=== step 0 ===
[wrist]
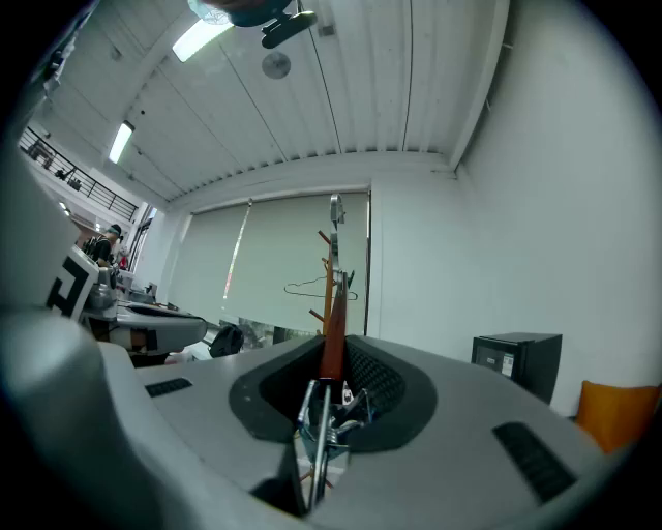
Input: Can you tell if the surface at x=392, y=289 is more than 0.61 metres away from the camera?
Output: Yes.
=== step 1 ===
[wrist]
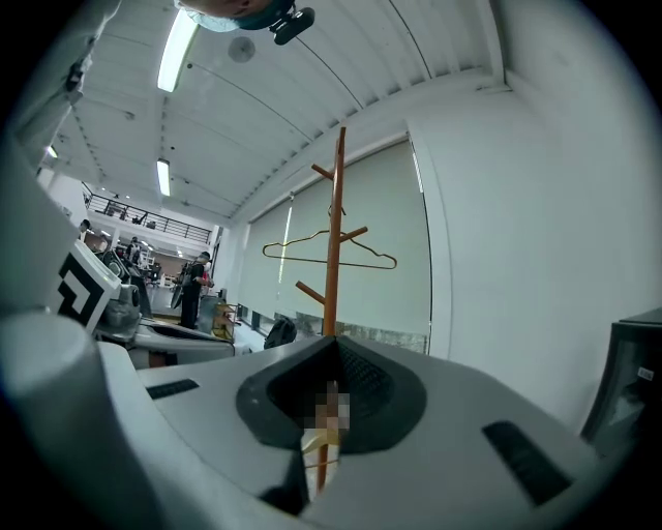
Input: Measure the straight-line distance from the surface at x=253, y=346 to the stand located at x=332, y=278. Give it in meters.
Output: Approximately 2.21 metres.
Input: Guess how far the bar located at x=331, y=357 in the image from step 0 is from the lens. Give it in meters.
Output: Approximately 0.09 metres.
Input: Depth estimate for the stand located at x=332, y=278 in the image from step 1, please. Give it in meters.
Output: Approximately 0.41 metres.
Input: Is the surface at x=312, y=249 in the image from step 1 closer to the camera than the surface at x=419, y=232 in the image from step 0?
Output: No.
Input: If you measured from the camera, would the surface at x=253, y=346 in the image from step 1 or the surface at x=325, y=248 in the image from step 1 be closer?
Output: The surface at x=325, y=248 in the image from step 1.
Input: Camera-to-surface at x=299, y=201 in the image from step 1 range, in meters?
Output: Approximately 2.18 metres.
